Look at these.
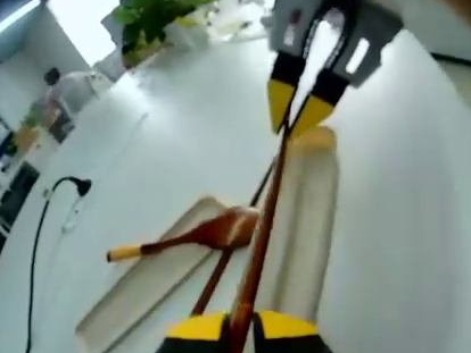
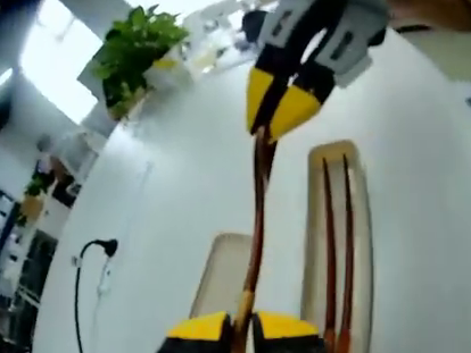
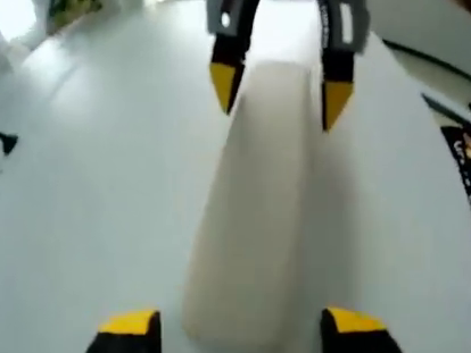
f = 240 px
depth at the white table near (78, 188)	7.4 inches.
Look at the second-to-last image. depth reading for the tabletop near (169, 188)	15.9 inches.
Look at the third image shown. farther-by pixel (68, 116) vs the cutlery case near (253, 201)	4.8 inches.
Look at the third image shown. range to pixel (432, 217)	5.6 inches.
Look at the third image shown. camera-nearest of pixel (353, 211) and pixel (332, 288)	Pixel (332, 288).
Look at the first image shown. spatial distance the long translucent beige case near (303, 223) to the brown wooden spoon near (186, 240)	4.1 inches.
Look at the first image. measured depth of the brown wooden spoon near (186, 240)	8.2 inches.
